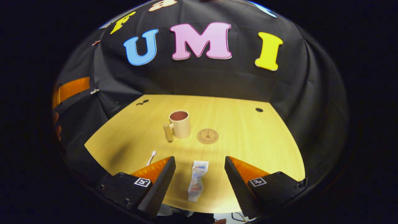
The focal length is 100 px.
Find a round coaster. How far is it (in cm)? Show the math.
Location: (207, 136)
Endpoints: (196, 136), (218, 136)
Apparent size = 218 - 196 = 22 px
Real size ≈ 8.7 cm
Distance = focal length * real size / apparent size = 100 * 8.7 / 22 = 39.5 cm
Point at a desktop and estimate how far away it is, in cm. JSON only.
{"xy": [254, 146], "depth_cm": 32.1}
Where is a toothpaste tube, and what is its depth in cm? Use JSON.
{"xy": [196, 181], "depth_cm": 22.2}
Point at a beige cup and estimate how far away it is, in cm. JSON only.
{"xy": [179, 124], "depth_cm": 34.2}
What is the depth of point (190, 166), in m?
0.275
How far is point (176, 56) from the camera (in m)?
0.506
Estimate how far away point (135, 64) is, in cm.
54.3
